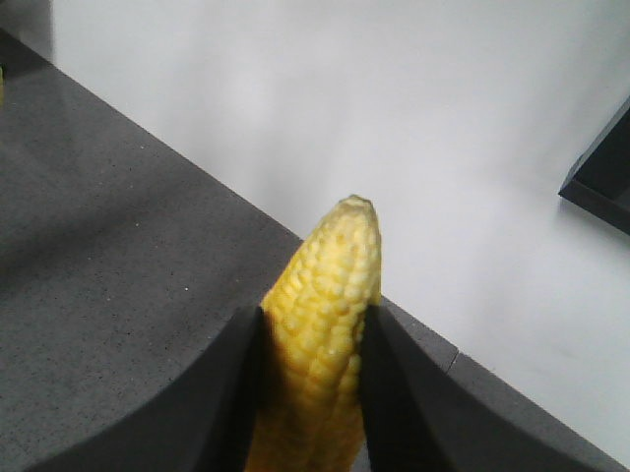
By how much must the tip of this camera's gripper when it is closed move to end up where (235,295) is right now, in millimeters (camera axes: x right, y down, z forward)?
(-103, 66, 519)

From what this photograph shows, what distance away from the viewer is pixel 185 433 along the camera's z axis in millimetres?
67

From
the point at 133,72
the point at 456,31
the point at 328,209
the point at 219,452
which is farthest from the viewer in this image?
the point at 133,72

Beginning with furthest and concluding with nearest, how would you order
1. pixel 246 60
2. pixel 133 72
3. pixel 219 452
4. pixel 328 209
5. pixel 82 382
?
1. pixel 133 72
2. pixel 328 209
3. pixel 246 60
4. pixel 82 382
5. pixel 219 452

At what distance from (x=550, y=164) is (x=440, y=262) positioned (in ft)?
0.602

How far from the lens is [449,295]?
2.064ft

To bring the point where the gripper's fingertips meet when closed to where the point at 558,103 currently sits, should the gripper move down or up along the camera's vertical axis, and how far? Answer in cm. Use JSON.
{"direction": "up", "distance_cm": 13.9}

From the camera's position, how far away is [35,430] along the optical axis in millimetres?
478

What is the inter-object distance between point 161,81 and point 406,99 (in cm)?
39.9

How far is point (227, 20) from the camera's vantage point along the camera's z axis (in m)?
0.620

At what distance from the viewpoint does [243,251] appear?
0.695 metres

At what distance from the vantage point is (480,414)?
0.075m

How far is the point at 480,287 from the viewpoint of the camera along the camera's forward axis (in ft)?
1.957

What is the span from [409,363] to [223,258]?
60.6 centimetres

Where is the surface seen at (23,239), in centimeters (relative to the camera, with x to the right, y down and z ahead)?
(-36.9, 2.1, 62.5)

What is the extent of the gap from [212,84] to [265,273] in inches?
10.87

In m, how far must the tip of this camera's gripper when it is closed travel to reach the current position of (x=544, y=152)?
0.434

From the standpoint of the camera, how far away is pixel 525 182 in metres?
0.505

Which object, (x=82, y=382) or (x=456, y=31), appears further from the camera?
(x=82, y=382)

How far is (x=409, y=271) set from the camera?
0.648m

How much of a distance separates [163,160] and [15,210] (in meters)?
0.220

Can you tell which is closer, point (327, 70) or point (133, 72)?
point (327, 70)

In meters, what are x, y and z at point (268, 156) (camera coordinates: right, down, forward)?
(-0.066, -0.093, 0.695)

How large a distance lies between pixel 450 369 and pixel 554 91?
36.4 centimetres

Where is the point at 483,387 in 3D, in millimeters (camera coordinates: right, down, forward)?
(214, 211, 630)

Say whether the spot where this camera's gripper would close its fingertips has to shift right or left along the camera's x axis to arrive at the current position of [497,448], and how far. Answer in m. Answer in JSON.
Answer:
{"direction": "right", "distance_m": 0.024}

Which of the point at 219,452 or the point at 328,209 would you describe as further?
the point at 328,209
